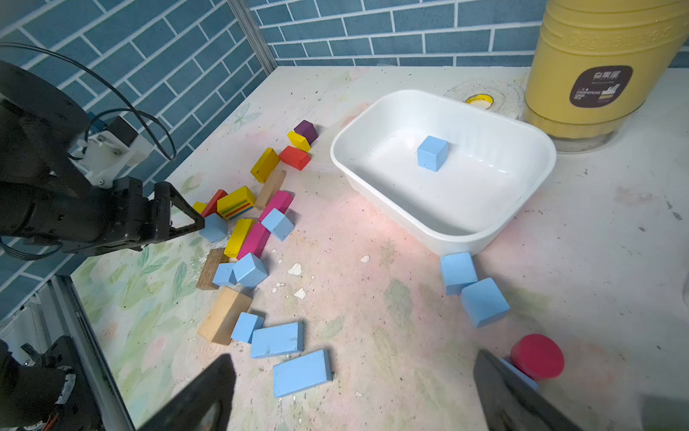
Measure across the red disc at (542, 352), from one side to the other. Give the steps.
Physical size ≈ 3.3 cm
Edges: (526, 374), (552, 340)
Apparent size = √((552 − 526)² + (374 − 340)²) = 43 px
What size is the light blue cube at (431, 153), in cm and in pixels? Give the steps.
Physical size ≈ 4.3 cm
Edges: (417, 148), (446, 158)
Apparent size = √((446 − 417)² + (158 − 148)²) = 31 px
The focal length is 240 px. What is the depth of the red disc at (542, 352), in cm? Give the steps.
Depth = focal length × physical size / apparent size = 240 × 3.3 / 43 = 18.4 cm
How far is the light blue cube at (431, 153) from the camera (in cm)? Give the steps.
Depth = focal length × physical size / apparent size = 240 × 4.3 / 31 = 33.3 cm
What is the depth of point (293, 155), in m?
0.46
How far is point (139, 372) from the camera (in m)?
0.34
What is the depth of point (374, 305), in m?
0.28
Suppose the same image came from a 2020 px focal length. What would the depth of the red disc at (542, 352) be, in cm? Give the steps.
Depth = focal length × physical size / apparent size = 2020 × 3.3 / 43 = 155.0 cm
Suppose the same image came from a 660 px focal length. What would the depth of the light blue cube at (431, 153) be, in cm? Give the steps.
Depth = focal length × physical size / apparent size = 660 × 4.3 / 31 = 91.5 cm
